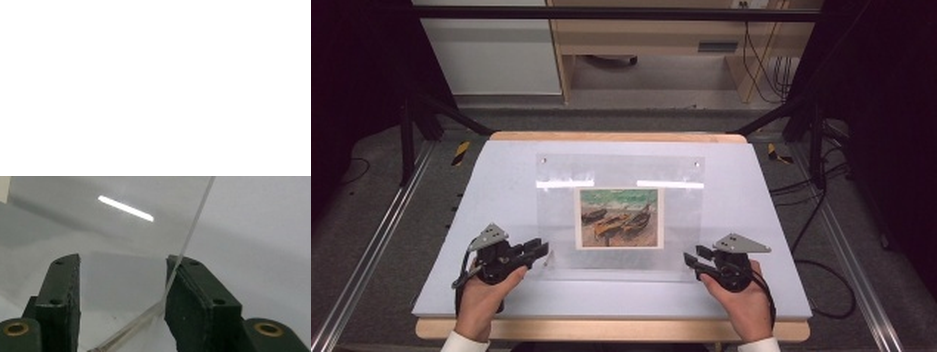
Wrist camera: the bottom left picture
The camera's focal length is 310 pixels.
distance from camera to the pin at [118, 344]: 13 cm
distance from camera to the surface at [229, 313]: 8 cm
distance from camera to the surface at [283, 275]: 19 cm
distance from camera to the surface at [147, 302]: 16 cm
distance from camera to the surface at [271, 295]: 18 cm
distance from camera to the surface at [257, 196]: 23 cm
